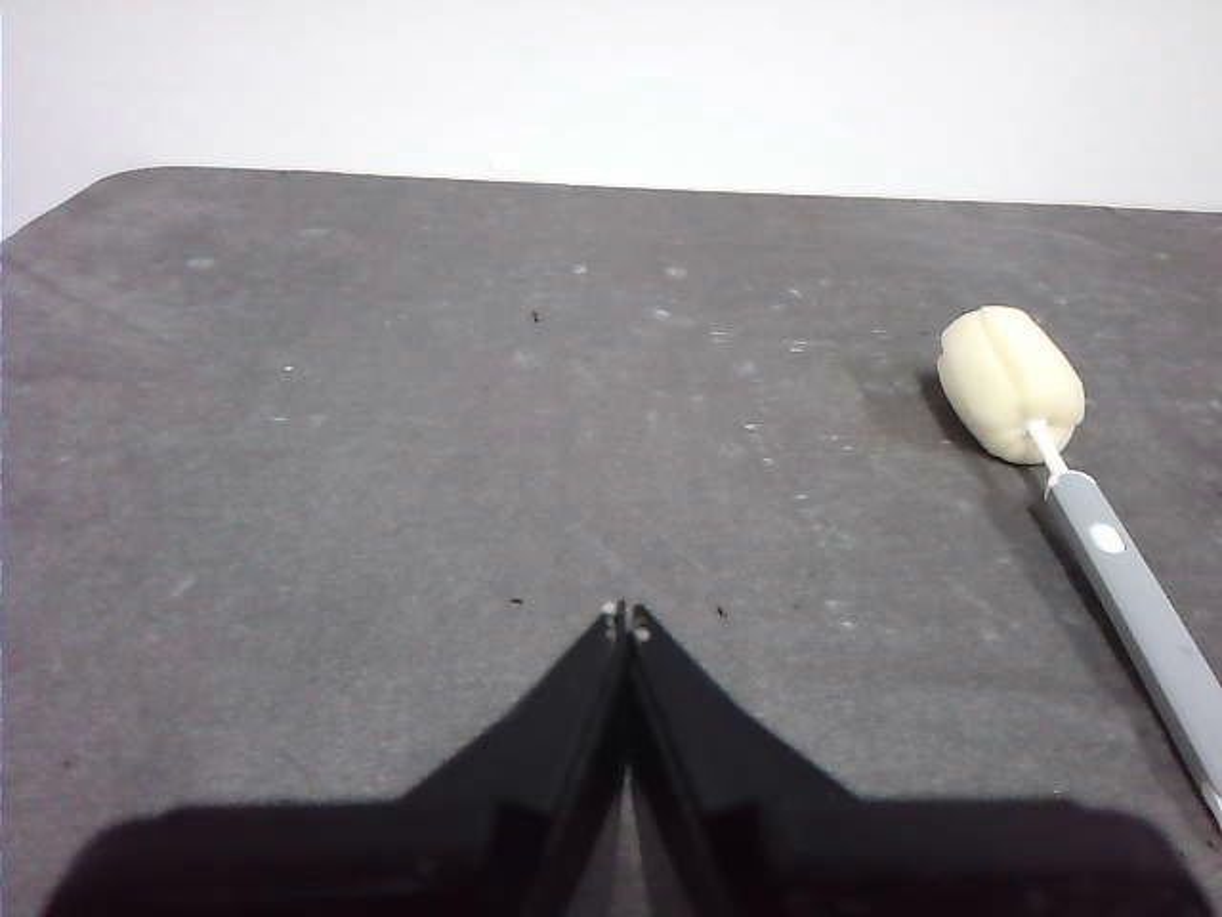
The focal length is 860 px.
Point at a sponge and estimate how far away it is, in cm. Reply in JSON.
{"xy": [1003, 373], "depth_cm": 39.1}
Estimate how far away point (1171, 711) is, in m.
0.270
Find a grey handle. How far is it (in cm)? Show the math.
Location: (1180, 682)
Opposite edges: (1130, 655), (1184, 627)
Size in the image = sqrt((1184 - 1130)^2 + (655 - 627)^2) = 61 px
Real size ≈ 2.0 cm
Depth = focal length * real size / size in the image = 860 * 2.0 / 61 = 28.2 cm
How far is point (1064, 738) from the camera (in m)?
0.270
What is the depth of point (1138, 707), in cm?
28.2
